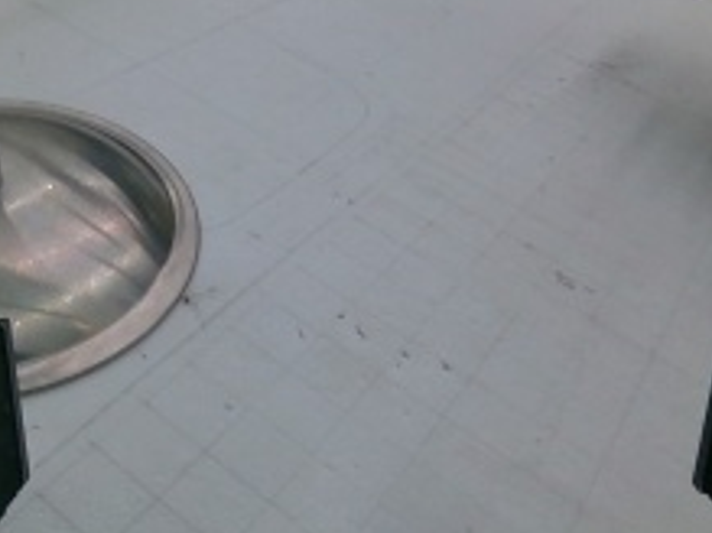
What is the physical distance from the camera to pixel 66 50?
0.324 metres

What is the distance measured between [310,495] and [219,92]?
20.2 cm

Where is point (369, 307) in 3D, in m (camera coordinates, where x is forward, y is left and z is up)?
(0.250, -0.004, -0.015)

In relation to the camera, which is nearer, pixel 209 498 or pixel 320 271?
pixel 209 498

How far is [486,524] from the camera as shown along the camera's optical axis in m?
0.199

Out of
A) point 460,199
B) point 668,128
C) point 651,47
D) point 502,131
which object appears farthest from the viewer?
point 651,47

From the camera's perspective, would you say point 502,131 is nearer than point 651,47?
Yes

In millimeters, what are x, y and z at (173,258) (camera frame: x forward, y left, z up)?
(240, 63, 3)

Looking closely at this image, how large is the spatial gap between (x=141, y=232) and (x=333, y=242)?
7.2 centimetres

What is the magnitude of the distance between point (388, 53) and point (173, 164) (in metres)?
0.157

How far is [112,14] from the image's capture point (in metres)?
0.355

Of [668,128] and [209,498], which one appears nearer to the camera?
[209,498]

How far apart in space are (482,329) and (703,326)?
0.311ft

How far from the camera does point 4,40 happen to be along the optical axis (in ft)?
1.043

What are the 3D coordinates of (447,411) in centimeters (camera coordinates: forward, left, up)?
(22.5, -2.8, -4.6)

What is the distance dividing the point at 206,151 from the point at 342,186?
0.193ft

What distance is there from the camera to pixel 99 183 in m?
0.255

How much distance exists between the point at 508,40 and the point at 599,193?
0.458ft

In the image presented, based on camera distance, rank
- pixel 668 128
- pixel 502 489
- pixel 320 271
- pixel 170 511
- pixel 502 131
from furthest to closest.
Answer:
1. pixel 668 128
2. pixel 502 131
3. pixel 320 271
4. pixel 502 489
5. pixel 170 511

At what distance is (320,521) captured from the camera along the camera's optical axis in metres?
0.187

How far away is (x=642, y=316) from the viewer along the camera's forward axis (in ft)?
0.921

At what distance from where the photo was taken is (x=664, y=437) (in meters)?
0.239

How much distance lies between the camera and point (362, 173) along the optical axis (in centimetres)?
30.5
